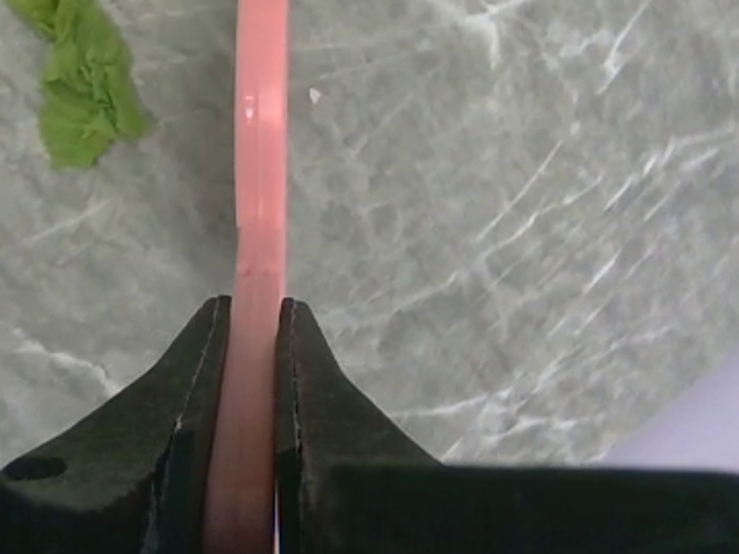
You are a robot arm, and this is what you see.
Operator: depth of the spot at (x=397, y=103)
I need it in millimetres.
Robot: It's roughly 297 mm from the lens.
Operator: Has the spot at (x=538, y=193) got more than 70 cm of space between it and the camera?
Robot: Nope
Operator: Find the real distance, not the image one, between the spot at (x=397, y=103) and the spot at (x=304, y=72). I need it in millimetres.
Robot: I'd say 41 mm.
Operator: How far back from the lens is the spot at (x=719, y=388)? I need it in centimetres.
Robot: It's 51.0 cm away.
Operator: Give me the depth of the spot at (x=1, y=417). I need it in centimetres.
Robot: That's 26.2 cm.
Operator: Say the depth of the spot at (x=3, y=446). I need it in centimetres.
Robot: About 26.6 cm from the camera.
